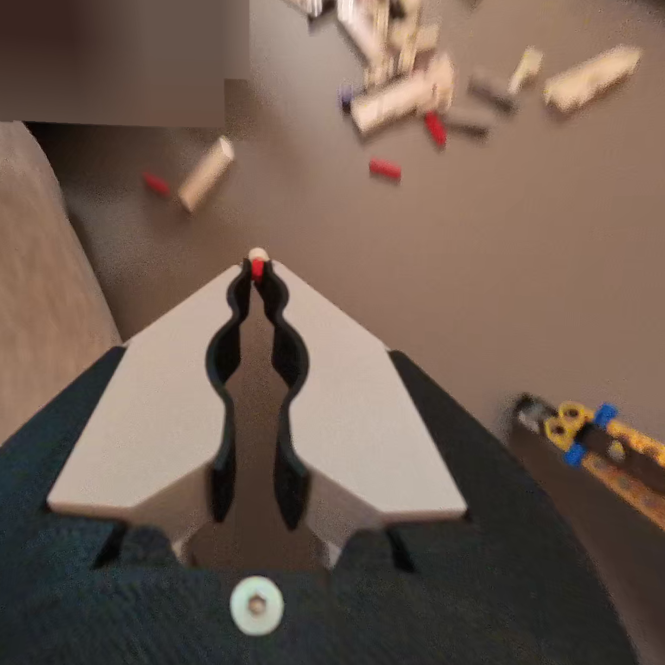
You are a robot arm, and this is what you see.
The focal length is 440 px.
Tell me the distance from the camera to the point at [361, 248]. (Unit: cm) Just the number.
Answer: 22.2
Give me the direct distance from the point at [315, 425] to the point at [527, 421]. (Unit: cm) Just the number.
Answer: 13.7
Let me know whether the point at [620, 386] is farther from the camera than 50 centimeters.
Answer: No
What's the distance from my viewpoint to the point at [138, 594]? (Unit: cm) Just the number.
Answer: 5.0
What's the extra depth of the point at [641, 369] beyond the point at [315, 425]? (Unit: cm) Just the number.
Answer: 13.7
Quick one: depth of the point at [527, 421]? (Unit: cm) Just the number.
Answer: 19.1
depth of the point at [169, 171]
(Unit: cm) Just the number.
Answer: 22.7
